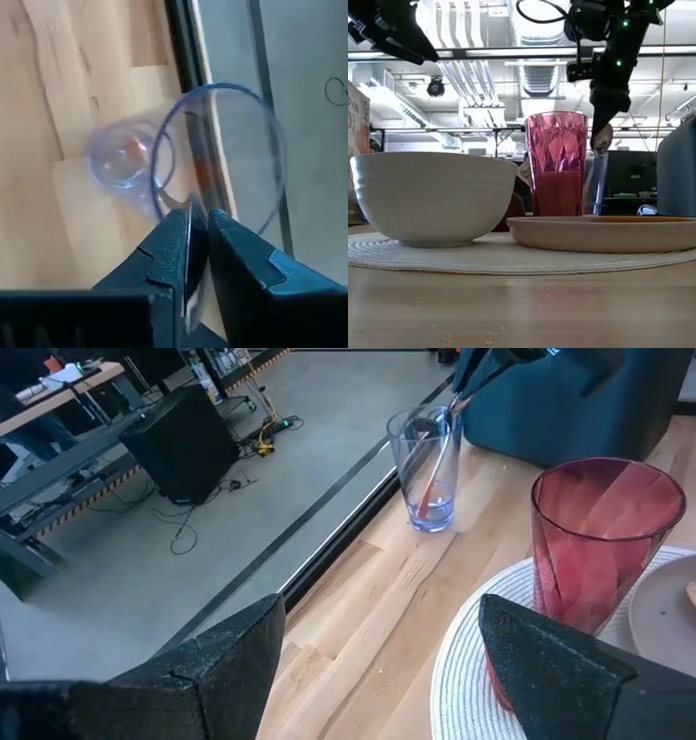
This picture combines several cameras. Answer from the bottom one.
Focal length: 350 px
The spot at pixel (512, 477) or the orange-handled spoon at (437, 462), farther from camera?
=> spot at pixel (512, 477)
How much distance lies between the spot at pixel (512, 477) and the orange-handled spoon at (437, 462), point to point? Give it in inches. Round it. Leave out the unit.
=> 7
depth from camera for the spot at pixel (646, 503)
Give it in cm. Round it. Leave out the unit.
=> 26
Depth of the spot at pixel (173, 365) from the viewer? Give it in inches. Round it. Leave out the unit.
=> 124
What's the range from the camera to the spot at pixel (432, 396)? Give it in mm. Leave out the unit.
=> 2538
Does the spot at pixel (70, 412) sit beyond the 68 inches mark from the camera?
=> Yes
